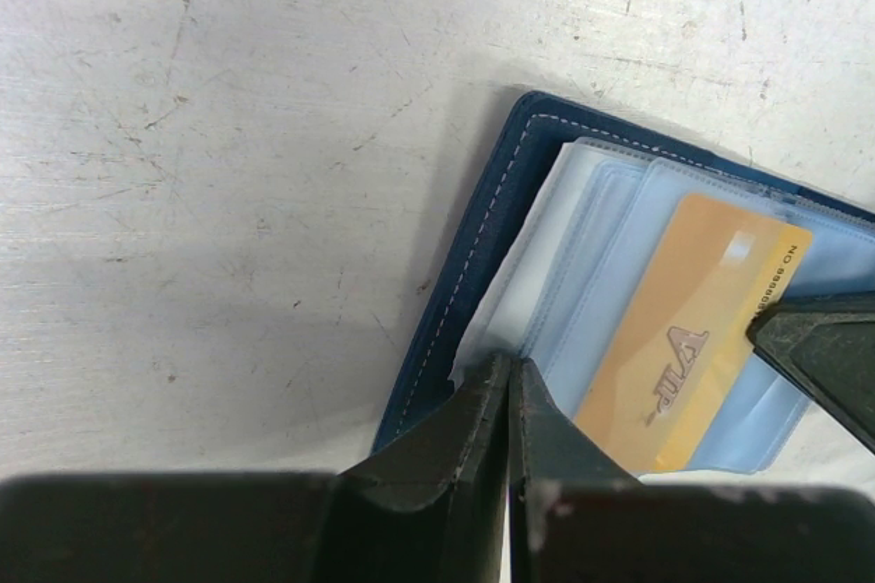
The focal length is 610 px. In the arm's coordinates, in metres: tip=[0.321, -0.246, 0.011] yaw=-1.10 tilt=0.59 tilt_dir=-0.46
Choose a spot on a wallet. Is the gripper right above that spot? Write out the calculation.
Wallet: at (551, 122)
Going straight down, the gripper lands at: (498, 354)
Error right in the image ≈ 0.012 m
Error up in the image ≈ 0.059 m
Image right, in the arm's axes = (cos(yaw), sin(yaw)) = (cos(-1.10), sin(-1.10)) = (0.454, -0.891)
Image up, in the arm's axes = (-sin(yaw), cos(yaw)) = (0.891, 0.454)
Move = error right × image right + error up × image up = 0.012 × (0.454, -0.891) + 0.059 × (0.891, 0.454) = (0.058, 0.016) m
New position = tip + move = (0.321, -0.246) + (0.058, 0.016) = (0.379, -0.230) m
Distance to move = √(0.058² + 0.016²) = 0.060 m
Lined up (within 0.02 m)? 0.060 ≥ 0.02, so no
